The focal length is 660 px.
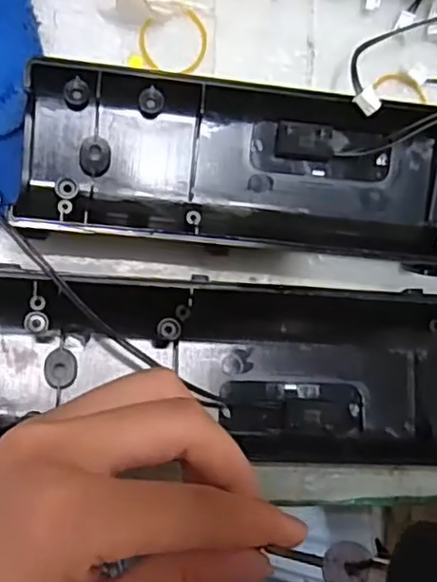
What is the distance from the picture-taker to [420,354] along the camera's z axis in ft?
0.96

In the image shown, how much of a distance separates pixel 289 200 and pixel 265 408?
8.9cm

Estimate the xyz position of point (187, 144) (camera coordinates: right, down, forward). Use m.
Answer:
(-0.013, -0.061, 0.279)

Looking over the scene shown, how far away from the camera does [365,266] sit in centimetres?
29.5

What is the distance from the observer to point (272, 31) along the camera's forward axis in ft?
0.97

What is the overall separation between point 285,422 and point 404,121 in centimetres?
13.8

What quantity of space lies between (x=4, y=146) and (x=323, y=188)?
135mm

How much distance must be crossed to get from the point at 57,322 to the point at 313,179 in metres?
0.12

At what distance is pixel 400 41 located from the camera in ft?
1.01

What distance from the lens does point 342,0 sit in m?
0.30

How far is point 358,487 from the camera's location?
290 millimetres

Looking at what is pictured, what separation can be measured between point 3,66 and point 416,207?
18.5 cm

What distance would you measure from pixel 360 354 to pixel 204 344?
0.07 metres

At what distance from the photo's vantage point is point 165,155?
0.918 ft

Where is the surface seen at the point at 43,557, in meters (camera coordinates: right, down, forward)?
(-0.043, 0.065, 0.158)

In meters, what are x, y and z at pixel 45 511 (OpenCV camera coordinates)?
(-0.042, 0.054, 0.158)

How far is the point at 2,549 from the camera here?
0.522 feet

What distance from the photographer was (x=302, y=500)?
0.935 feet
